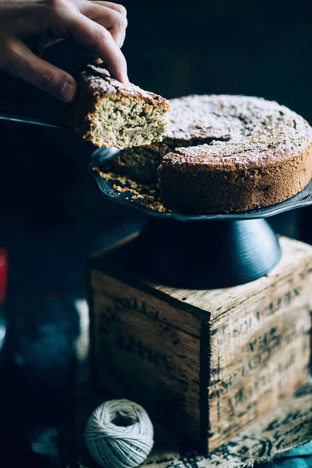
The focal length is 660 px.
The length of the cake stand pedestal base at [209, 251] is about 14 cm.
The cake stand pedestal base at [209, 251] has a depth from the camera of 67 cm.
